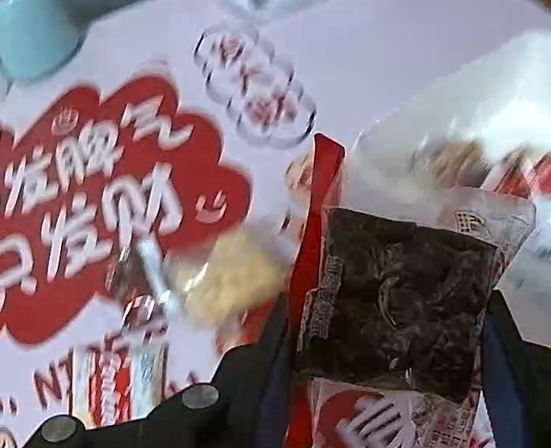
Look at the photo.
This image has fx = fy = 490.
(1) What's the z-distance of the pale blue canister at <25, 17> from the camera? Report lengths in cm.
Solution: 48.7
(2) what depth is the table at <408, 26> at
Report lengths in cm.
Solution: 53.4
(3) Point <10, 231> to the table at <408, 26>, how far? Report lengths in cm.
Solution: 49.7
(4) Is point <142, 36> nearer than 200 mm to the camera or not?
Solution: No.
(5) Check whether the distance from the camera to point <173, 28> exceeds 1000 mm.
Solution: No.
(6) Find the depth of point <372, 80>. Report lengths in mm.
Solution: 485
